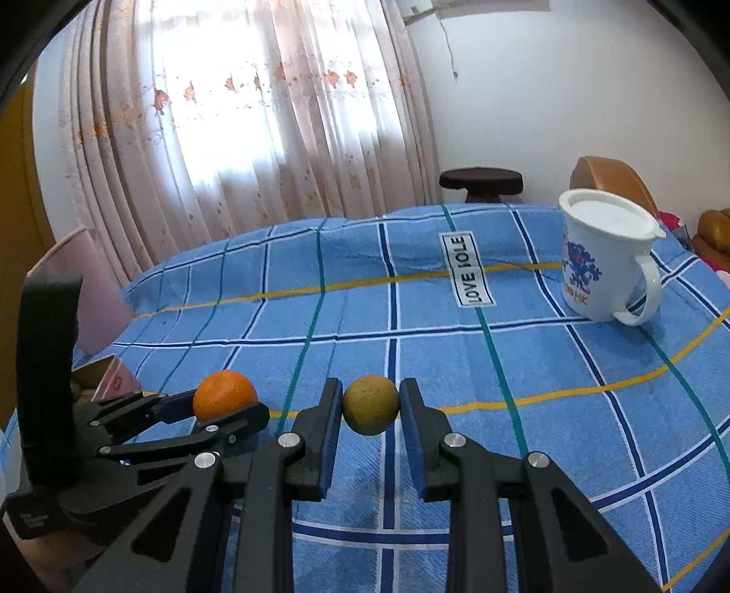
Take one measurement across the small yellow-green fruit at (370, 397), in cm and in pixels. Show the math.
True size ~ 2.7 cm
Edge pixels: (369, 374), (372, 436)
Size in pixels = sqrt((372 - 369)**2 + (436 - 374)**2) = 62 px
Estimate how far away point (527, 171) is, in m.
1.744
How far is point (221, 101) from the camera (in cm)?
83.1
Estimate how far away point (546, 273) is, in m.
0.251
